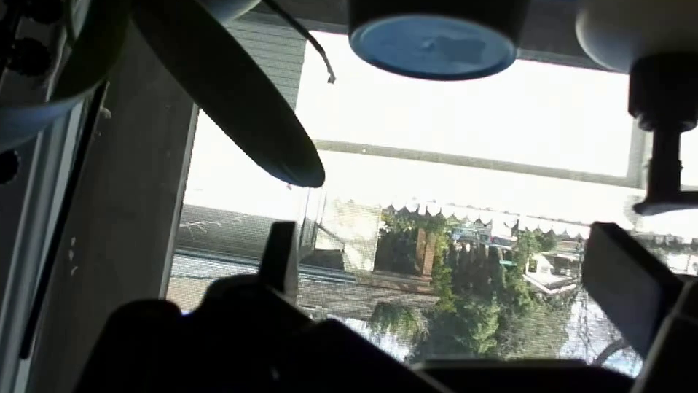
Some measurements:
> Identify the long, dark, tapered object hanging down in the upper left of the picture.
It looks like a plant leaf.
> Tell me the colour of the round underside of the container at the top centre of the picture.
The round underside is blue.
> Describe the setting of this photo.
It is an upside-down view by a window, with trees and a house outside.
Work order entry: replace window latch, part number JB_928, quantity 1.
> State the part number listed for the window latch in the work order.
JB_928
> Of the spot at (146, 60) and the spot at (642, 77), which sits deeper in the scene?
spot at (146, 60)
